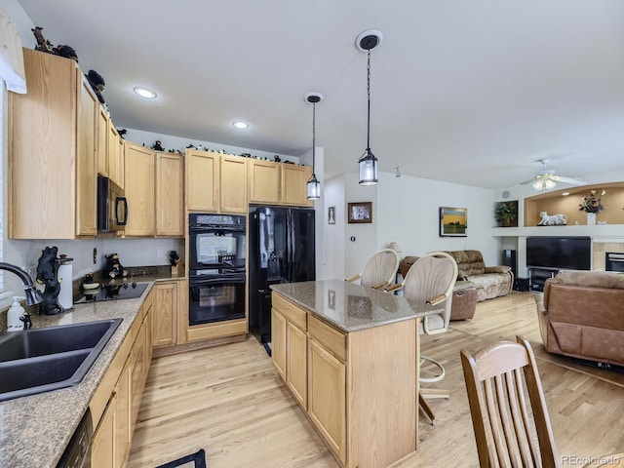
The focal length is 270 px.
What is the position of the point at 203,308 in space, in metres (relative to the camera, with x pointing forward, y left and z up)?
(3.20, 1.30, -0.89)

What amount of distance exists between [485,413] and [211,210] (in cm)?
315

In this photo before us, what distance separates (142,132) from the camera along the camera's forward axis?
3416 mm

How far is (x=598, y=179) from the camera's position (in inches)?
231

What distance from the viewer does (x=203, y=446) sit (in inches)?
69.0

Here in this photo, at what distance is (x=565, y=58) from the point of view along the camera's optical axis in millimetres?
2090

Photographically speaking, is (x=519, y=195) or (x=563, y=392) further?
(x=519, y=195)

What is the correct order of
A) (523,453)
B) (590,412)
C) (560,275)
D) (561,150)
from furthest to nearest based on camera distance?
1. (561,150)
2. (560,275)
3. (590,412)
4. (523,453)

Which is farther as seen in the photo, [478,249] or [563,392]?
[478,249]

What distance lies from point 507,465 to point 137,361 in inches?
82.8

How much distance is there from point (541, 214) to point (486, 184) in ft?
5.33

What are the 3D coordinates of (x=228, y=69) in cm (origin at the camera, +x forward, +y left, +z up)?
(218, 68, 134)

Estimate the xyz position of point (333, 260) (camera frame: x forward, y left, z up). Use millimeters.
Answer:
(6426, -527, -644)

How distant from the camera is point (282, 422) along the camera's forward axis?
1973 millimetres

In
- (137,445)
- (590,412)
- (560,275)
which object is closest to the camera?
(137,445)

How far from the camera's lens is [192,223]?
314 cm

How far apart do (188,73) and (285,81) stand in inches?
31.5

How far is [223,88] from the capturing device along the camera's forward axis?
8.02 feet

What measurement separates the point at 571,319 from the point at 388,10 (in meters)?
3.38

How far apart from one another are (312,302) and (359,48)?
1855 mm

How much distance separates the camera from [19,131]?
1.45 m

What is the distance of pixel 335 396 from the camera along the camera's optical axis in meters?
1.53
